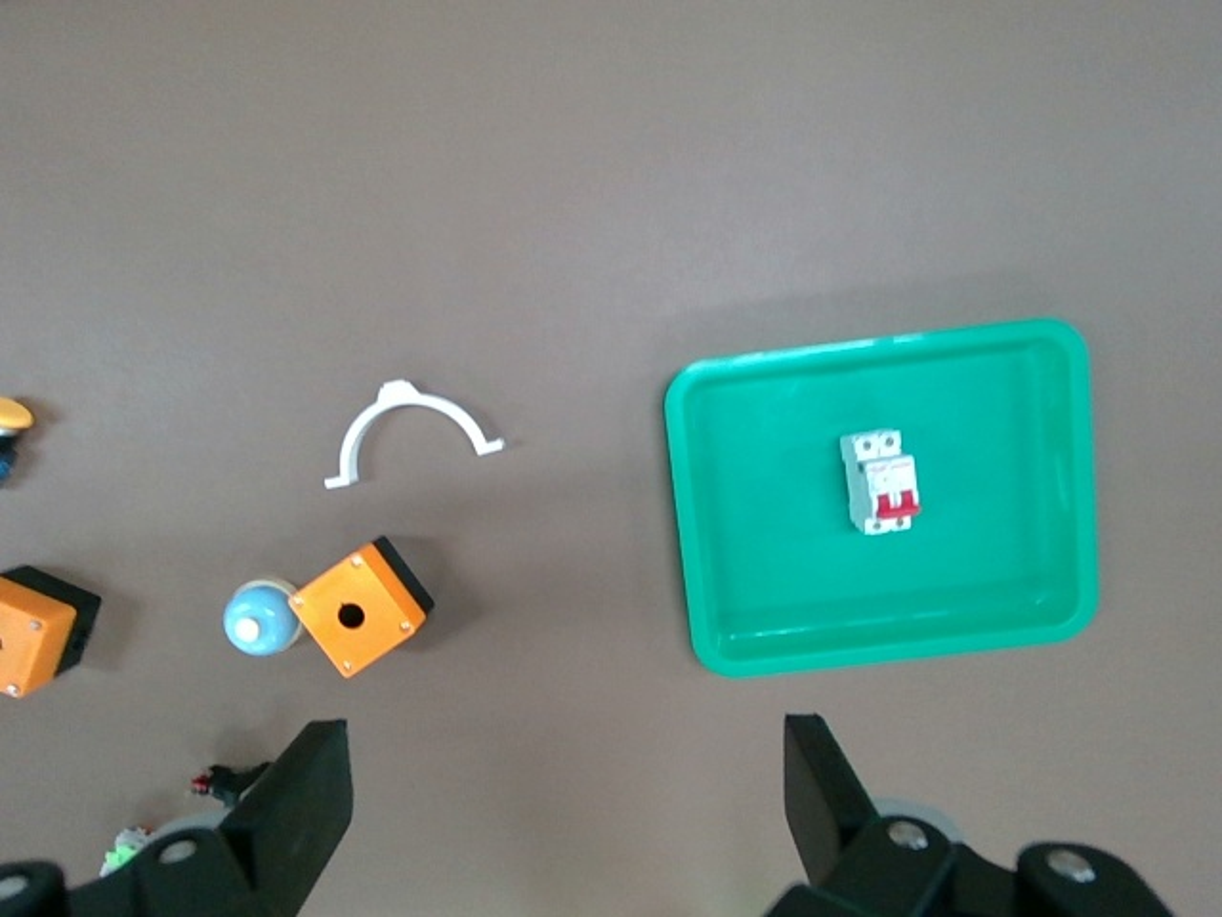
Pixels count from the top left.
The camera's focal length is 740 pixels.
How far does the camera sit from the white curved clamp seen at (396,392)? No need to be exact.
60 cm
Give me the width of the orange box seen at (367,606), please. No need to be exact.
9 cm
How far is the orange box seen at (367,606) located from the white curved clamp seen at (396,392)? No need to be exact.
17 cm
